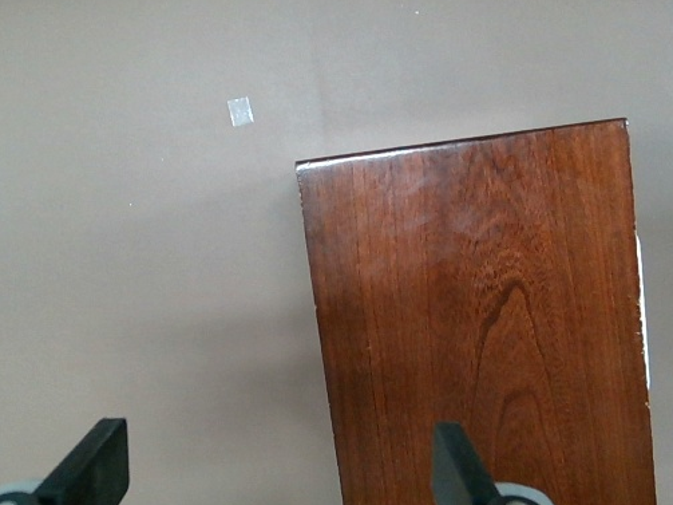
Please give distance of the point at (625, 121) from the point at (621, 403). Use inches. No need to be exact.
9
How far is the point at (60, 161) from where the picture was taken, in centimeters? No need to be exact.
58
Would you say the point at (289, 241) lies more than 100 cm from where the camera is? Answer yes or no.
No.
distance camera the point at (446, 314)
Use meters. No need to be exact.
0.41
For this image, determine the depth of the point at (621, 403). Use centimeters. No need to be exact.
43
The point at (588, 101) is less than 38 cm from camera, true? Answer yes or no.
No.
